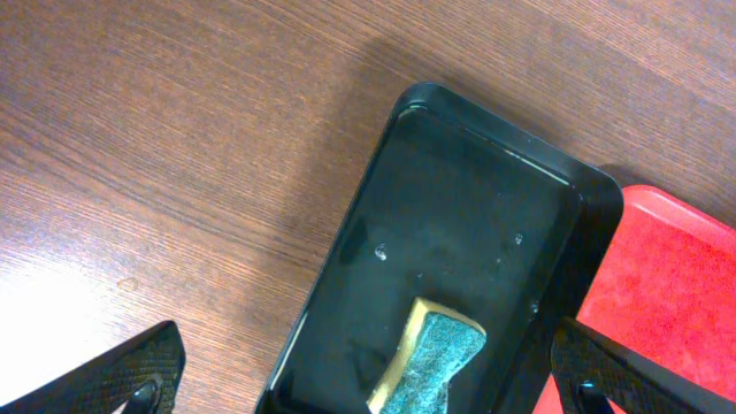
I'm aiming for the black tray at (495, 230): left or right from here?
Right

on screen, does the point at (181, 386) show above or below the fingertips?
Below

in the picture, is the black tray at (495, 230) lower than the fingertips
No

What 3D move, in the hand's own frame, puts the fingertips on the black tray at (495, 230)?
Right: 0.102 m, down: 0.076 m and forward: 0.191 m

